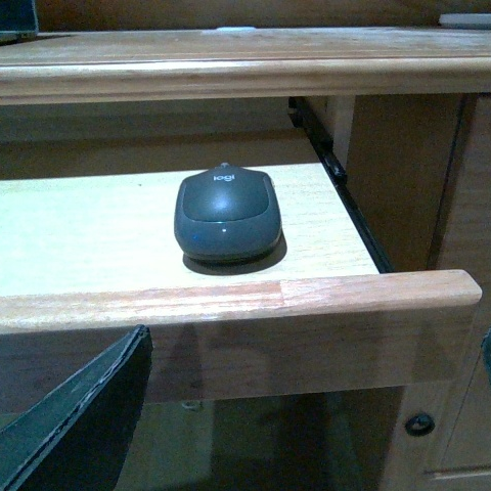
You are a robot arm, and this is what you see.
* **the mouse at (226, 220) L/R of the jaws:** left
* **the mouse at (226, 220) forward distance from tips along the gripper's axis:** 4.4 in
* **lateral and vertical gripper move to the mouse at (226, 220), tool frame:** left by 1.4 in, then down by 0.8 in
